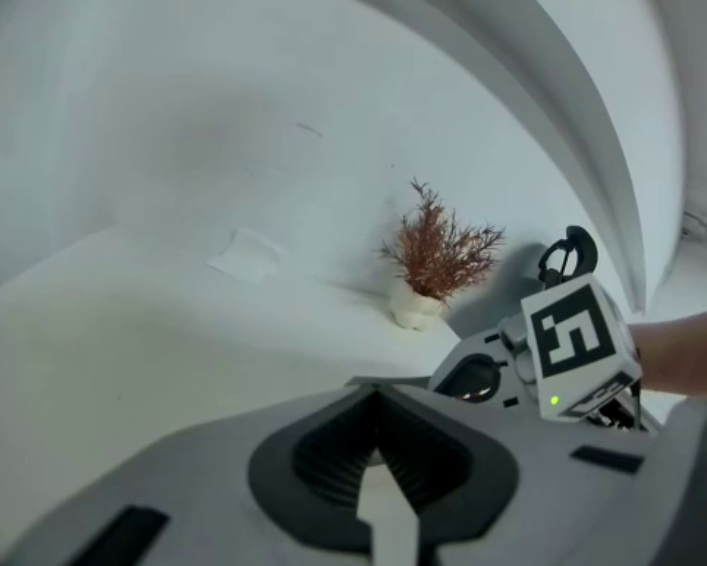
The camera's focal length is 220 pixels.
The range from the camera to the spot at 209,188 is 35.4 cm.
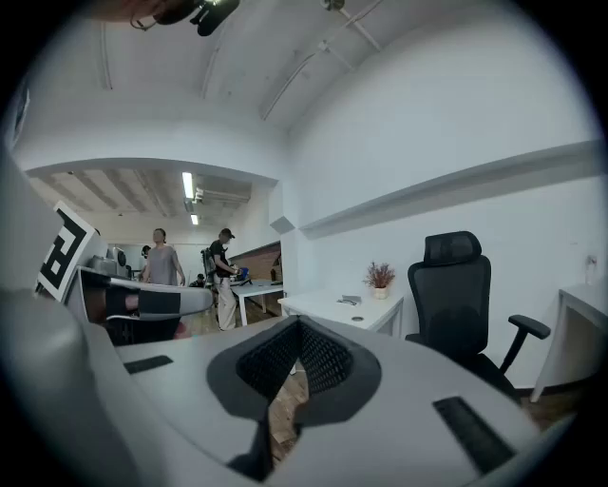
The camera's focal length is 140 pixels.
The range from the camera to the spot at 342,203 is 117.1 cm.
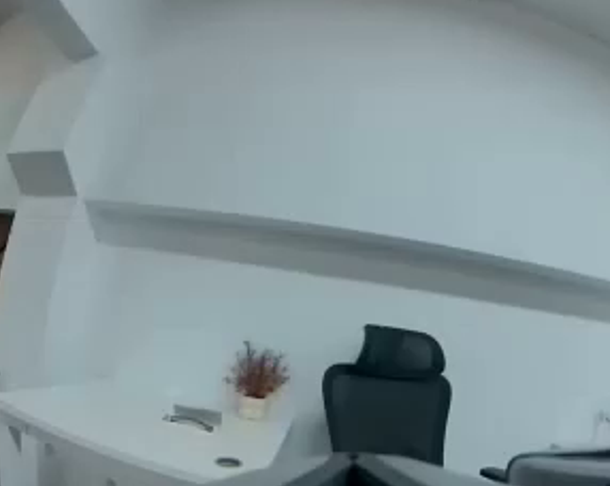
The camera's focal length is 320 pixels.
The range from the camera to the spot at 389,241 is 118.8 cm.
